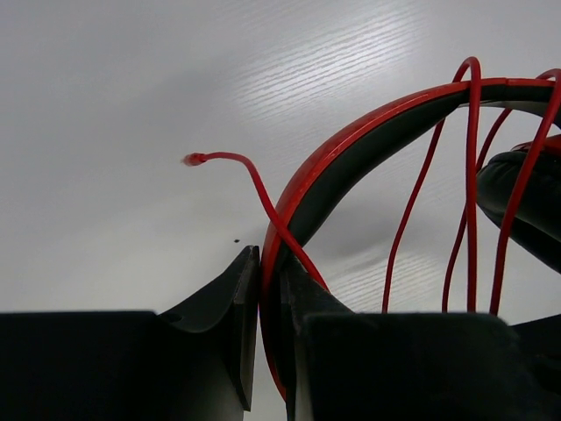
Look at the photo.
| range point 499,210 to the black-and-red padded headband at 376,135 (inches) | 2.8 |
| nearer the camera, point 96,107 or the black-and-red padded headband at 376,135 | black-and-red padded headband at 376,135 |
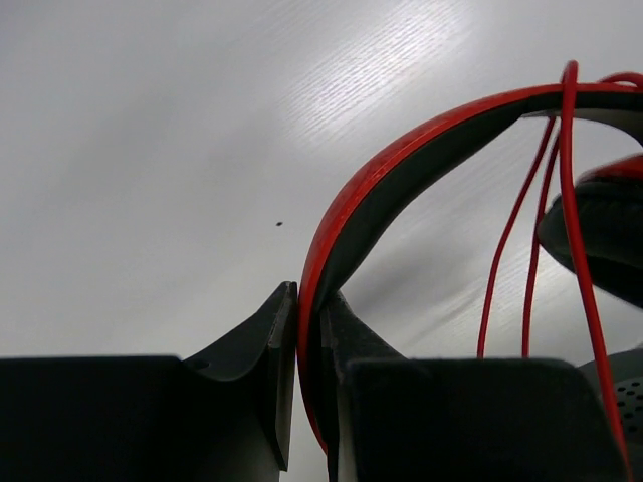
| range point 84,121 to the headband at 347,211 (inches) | 12.1 |
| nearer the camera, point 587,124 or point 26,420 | point 26,420 |
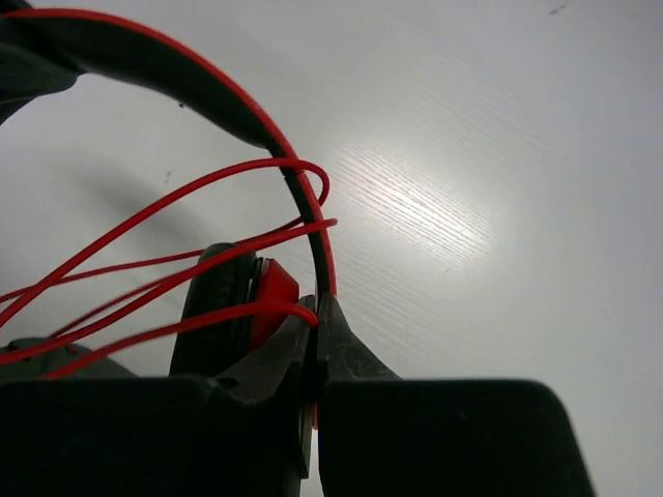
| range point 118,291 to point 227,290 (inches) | 8.6 |
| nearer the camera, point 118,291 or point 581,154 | point 118,291 |
